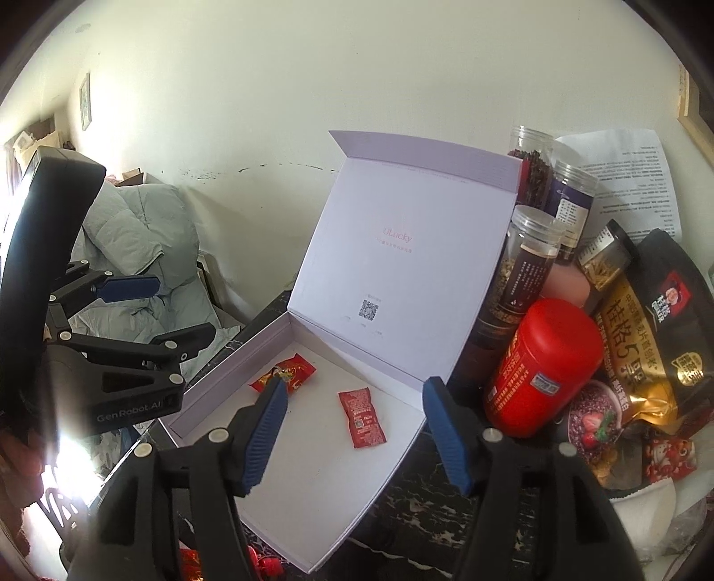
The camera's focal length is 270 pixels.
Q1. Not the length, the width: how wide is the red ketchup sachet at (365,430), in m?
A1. It measures about 0.033 m.

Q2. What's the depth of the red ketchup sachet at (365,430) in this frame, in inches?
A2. Looks like 11.4 in.

